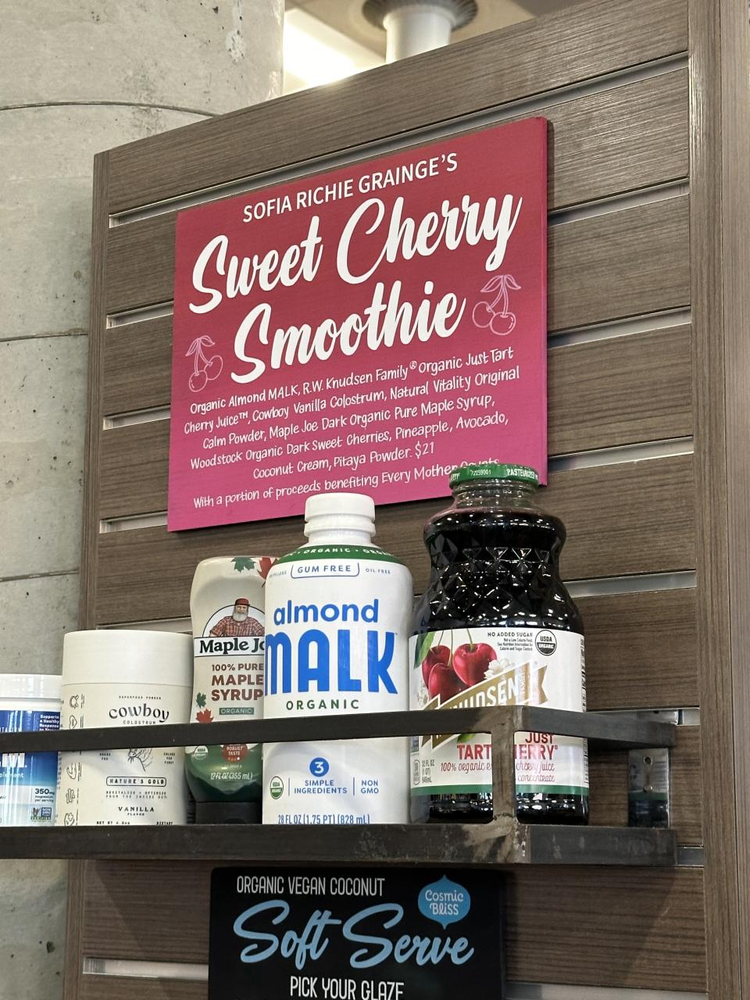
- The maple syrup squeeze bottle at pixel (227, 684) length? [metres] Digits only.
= 0.17
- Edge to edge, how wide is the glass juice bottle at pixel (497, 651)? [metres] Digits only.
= 0.10
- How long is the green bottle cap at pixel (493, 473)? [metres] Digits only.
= 0.05
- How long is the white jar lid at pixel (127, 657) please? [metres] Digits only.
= 0.08
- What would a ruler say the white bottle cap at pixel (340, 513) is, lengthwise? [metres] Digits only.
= 0.04
